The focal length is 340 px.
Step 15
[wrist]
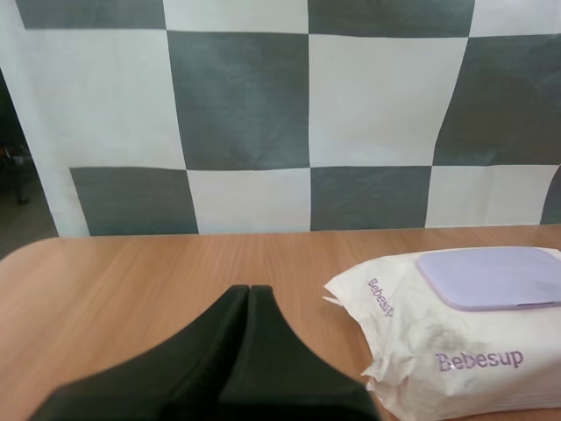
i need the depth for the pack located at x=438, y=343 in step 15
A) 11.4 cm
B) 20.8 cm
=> B) 20.8 cm
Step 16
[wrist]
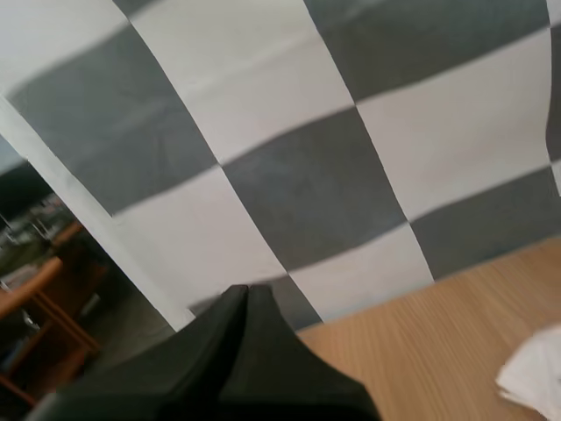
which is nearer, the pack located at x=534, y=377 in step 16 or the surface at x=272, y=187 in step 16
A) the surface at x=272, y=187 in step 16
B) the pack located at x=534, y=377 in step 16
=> B) the pack located at x=534, y=377 in step 16
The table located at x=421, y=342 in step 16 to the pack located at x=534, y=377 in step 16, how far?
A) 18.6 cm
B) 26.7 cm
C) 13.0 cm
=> C) 13.0 cm
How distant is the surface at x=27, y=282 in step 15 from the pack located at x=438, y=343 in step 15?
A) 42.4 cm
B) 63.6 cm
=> A) 42.4 cm
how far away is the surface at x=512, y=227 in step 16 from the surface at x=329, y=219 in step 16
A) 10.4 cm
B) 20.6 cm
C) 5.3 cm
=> B) 20.6 cm
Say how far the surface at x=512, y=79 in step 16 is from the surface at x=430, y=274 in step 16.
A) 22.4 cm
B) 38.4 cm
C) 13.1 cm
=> A) 22.4 cm
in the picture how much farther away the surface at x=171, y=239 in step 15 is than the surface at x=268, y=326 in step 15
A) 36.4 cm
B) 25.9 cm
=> A) 36.4 cm
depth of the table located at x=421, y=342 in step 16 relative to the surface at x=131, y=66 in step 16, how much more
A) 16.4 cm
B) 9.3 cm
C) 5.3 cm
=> C) 5.3 cm
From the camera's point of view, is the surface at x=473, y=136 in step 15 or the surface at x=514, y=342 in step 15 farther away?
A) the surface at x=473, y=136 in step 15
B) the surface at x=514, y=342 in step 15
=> A) the surface at x=473, y=136 in step 15
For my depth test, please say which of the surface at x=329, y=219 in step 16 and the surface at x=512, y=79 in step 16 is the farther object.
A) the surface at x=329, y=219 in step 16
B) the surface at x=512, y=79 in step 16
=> A) the surface at x=329, y=219 in step 16
